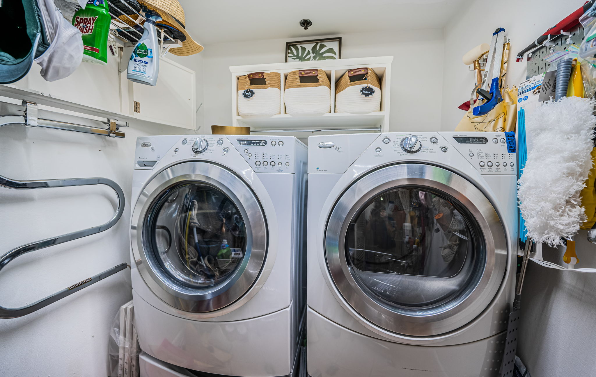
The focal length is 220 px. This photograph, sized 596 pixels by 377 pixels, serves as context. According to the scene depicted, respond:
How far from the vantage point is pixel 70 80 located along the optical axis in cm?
86

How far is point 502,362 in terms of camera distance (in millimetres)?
740

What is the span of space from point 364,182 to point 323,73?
92cm

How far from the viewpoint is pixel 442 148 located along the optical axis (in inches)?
28.9

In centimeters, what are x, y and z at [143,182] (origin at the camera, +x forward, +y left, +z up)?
(89, 63, 3)

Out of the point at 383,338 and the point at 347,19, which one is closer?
the point at 383,338

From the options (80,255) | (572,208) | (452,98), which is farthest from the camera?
(452,98)

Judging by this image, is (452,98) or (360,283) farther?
(452,98)

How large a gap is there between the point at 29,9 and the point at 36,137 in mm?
460

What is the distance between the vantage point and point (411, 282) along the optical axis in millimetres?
800

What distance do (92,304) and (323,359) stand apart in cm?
106

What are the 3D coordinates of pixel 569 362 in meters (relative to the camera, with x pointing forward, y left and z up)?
(0.65, -0.80, -0.51)

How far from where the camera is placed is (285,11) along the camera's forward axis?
4.60ft

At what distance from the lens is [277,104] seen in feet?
4.63

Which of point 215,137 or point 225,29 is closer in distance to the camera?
point 215,137

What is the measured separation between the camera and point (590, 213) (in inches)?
22.3

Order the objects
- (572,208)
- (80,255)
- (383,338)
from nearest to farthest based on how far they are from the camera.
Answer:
(572,208)
(383,338)
(80,255)

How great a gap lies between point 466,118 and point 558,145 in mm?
535

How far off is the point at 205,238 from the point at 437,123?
68.0 inches

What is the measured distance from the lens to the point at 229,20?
1.51 metres

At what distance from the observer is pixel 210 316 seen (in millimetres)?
836

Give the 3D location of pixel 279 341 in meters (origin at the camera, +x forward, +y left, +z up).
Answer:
(0.84, 0.07, -0.59)

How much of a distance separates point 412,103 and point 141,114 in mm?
1766
